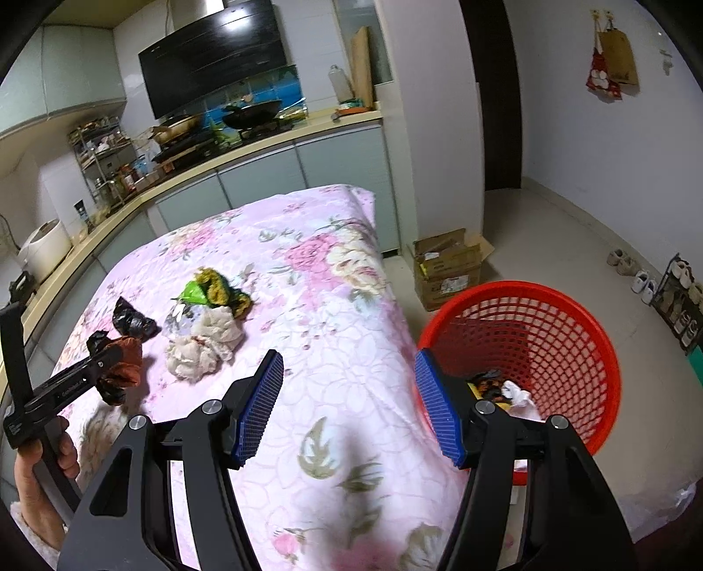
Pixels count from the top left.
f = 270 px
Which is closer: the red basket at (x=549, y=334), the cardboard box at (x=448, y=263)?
the red basket
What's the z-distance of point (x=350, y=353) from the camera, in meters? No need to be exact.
0.21 meters
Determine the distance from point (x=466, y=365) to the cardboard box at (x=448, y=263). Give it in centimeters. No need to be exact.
75 centimeters
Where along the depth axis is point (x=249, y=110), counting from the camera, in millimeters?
973 millimeters
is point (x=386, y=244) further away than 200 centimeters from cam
no
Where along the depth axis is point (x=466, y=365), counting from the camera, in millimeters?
306 millimeters
